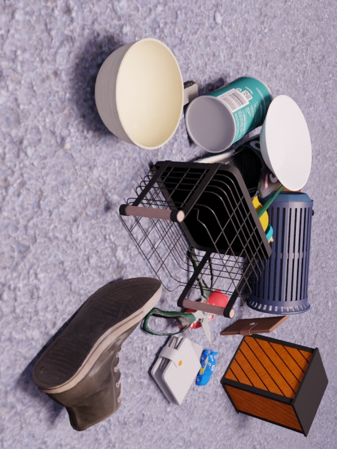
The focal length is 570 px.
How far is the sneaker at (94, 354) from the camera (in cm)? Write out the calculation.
Edges: (159, 280), (56, 402)
Real span across the view ≈ 23.2 cm
Span in pixels = √((159 − 56)² + (402 − 280)²) = 160 px
Distance from the camera = focal length × real span ÷ span in pixels = 570 × 23.2 ÷ 160 = 82.7 cm
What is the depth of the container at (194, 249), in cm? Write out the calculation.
Edges: (150, 167), (236, 311)
Real span across the view ≈ 26.8 cm
Span in pixels = √((236 − 150)² + (311 − 167)²) = 168 px
Distance from the camera = focal length × real span ÷ span in pixels = 570 × 26.8 ÷ 168 = 90.9 cm
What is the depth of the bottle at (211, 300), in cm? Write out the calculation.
Edges: (190, 326), (228, 300)
Real span across the view ≈ 8.8 cm
Span in pixels = √((228 − 190)² + (326 − 300)²) = 46 px
Distance from the camera = focal length × real span ÷ span in pixels = 570 × 8.8 ÷ 46 = 109.0 cm
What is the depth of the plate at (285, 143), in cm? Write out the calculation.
Edges: (279, 95), (293, 191)
Real span across the view ≈ 17.8 cm
Span in pixels = √((293 − 279)² + (191 − 95)²) = 97 px
Distance from the camera = focal length × real span ÷ span in pixels = 570 × 17.8 ÷ 97 = 104.6 cm
